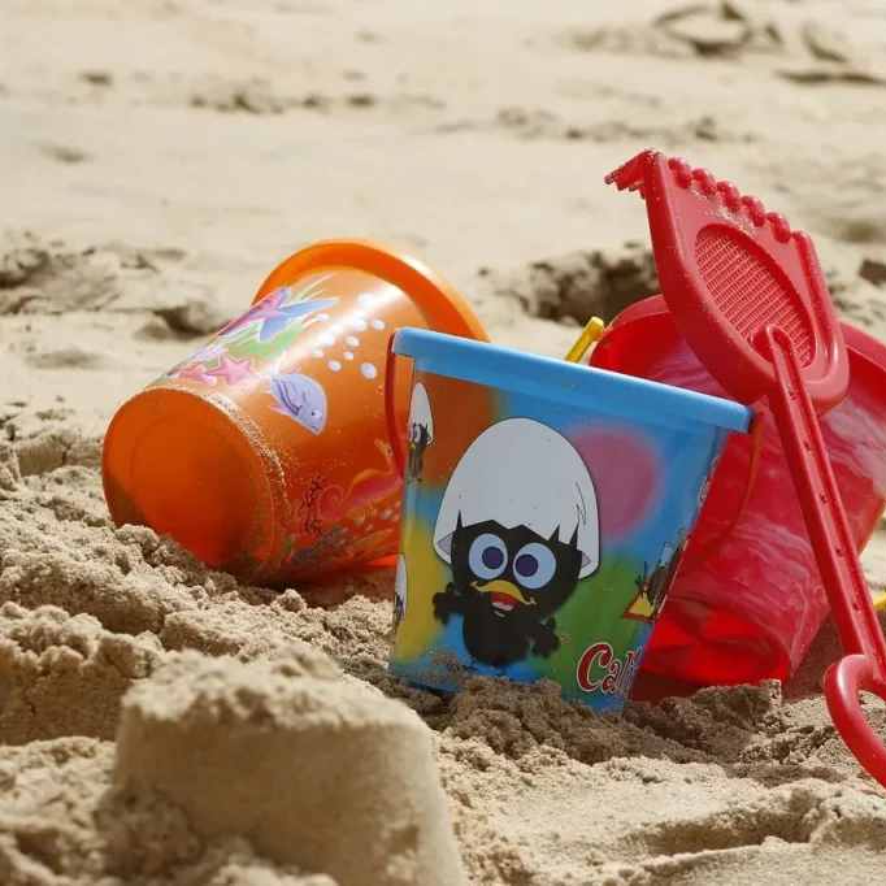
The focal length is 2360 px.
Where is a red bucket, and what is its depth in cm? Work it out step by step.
Pixel: (769, 543)
Edges: (708, 683), (843, 322)
Apparent span = sqrt((843 - 708)**2 + (683 - 322)**2) = 385 px
True span ~ 21.5 cm
Depth = focal length * true span / apparent span = 2360 * 21.5 / 385 = 131.8 cm
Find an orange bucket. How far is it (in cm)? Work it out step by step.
Pixel: (282, 420)
Edges: (178, 542), (418, 263)
Apparent span = sqrt((418 - 178)**2 + (542 - 263)**2) = 368 px
True span ~ 20.9 cm
Depth = focal length * true span / apparent span = 2360 * 20.9 / 368 = 134.0 cm
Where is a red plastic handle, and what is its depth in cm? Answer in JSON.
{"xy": [854, 609], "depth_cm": 118.7}
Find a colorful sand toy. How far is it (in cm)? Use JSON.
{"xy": [798, 379], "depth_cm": 122.9}
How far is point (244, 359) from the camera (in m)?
1.332
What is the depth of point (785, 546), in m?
1.305
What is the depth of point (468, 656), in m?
1.208
